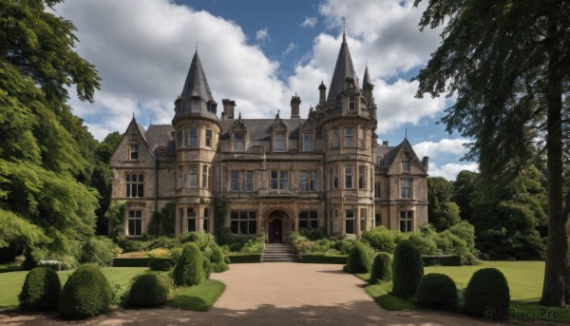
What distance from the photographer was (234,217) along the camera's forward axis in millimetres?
32656

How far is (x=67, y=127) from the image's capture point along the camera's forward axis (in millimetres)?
12828

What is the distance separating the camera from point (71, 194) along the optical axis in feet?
35.1

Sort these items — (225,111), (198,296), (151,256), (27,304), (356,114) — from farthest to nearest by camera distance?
(225,111) > (356,114) > (151,256) > (198,296) > (27,304)

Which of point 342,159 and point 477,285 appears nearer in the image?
point 477,285

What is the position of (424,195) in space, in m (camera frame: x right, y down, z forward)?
(12.52, 2.90, 34.84)

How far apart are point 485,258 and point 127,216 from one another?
30778 millimetres

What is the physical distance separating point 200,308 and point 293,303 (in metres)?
3.02

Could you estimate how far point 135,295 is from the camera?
39.1ft

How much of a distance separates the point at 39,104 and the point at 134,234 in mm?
23721

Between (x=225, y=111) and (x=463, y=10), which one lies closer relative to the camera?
(x=463, y=10)

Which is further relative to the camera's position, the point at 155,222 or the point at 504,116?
the point at 155,222

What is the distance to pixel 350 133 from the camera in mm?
31047

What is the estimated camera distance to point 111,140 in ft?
147

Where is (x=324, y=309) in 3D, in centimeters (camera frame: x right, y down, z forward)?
(122, 452, 1197)

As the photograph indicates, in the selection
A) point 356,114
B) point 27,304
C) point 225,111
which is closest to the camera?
point 27,304

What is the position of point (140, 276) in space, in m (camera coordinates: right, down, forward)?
(-4.61, 3.60, 12.32)

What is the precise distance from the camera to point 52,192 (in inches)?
416

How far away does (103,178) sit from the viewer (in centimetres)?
3756

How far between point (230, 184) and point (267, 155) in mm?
4004

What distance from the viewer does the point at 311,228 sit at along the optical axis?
105ft

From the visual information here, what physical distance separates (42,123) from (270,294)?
9384 mm

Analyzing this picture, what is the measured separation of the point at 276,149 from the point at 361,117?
25.5 feet
